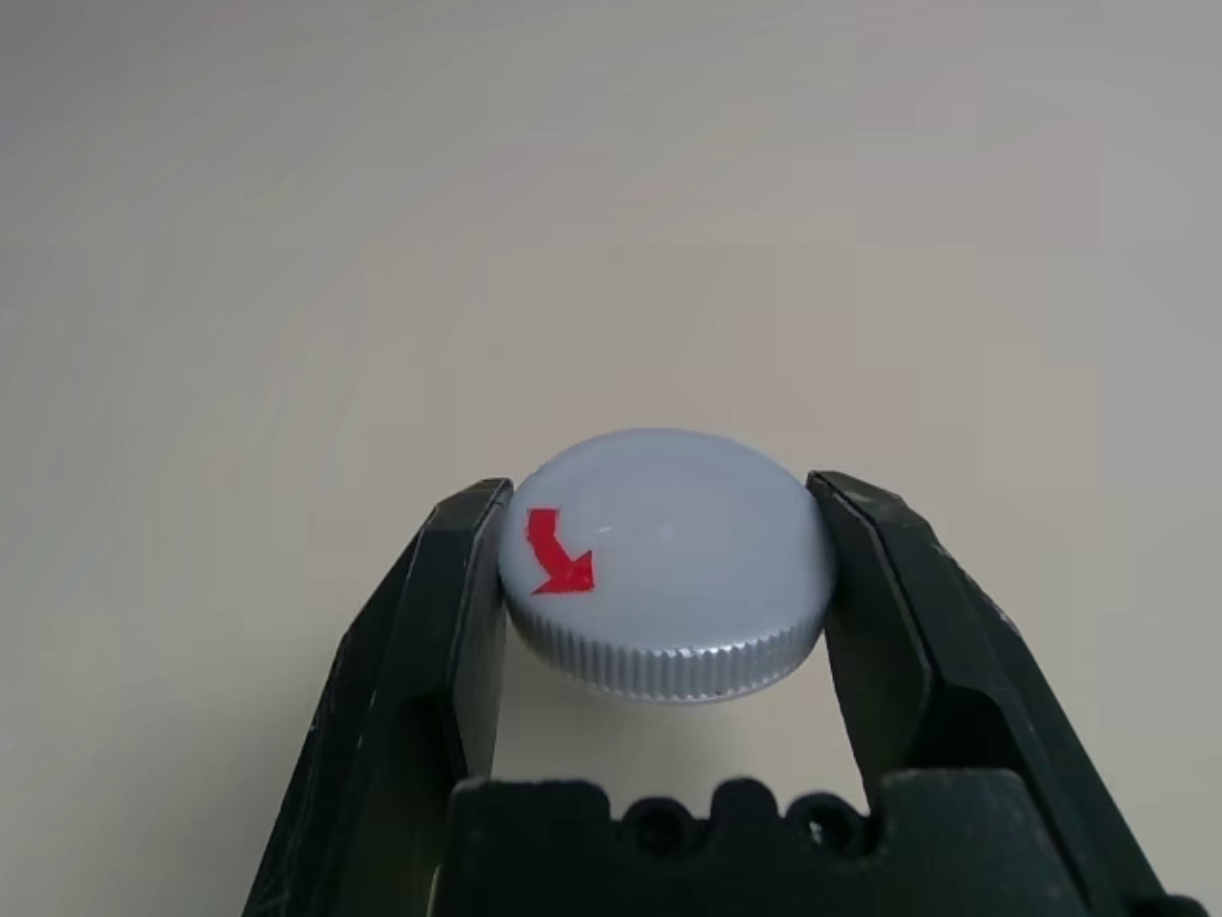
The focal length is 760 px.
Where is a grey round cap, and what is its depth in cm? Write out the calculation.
Location: (665, 560)
Edge pixels: (499, 565), (833, 565)
Size in the image = 833 - 499 = 334 px
Real size: about 4.8 cm
Distance from the camera = focal length * real size / size in the image = 760 * 4.8 / 334 = 10.9 cm
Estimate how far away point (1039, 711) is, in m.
0.073
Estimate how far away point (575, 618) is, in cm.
9.9
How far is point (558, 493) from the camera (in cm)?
11.7
